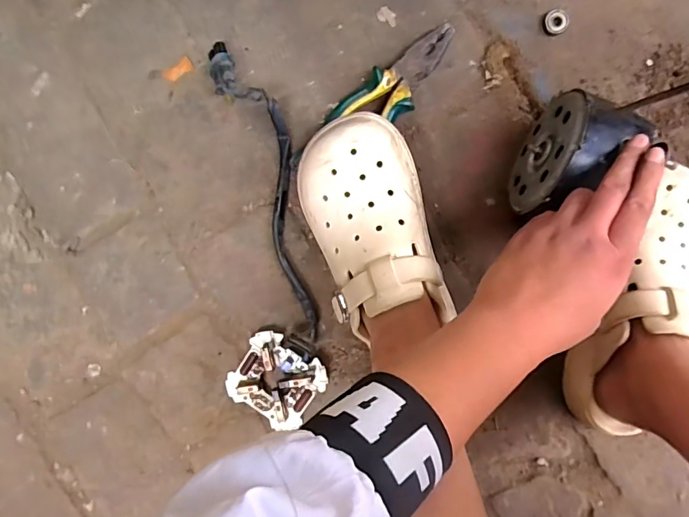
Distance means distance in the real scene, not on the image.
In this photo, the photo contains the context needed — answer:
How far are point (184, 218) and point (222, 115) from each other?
0.360 ft

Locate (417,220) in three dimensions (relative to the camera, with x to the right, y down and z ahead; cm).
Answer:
(6.2, -3.2, 39.0)

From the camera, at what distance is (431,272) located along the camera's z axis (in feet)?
1.237

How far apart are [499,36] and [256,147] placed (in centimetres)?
25.5

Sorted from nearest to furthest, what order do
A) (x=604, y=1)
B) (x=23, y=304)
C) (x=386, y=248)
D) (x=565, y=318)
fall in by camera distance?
(x=565, y=318), (x=386, y=248), (x=604, y=1), (x=23, y=304)

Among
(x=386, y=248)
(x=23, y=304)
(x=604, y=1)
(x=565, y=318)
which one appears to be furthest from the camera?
(x=23, y=304)

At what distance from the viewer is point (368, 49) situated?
1.475 ft

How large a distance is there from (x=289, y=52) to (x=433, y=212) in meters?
0.209

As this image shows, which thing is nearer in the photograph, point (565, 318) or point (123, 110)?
point (565, 318)

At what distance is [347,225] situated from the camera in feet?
1.259

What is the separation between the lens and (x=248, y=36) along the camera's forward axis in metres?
0.450

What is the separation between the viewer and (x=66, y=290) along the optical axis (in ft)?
1.587

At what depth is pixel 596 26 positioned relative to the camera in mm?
431

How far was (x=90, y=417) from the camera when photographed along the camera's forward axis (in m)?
0.499

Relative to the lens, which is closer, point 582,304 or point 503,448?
point 582,304

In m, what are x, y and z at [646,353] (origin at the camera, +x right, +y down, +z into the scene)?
(0.242, 0.076, 0.372)

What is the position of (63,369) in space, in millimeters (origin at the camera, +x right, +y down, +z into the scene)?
(-305, 120, 505)

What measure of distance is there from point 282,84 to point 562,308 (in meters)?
0.323

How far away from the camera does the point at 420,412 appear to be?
0.233 metres

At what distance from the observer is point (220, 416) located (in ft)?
1.618

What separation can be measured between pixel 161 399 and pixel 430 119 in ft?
1.320

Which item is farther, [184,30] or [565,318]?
[184,30]

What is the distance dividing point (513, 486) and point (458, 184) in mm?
324
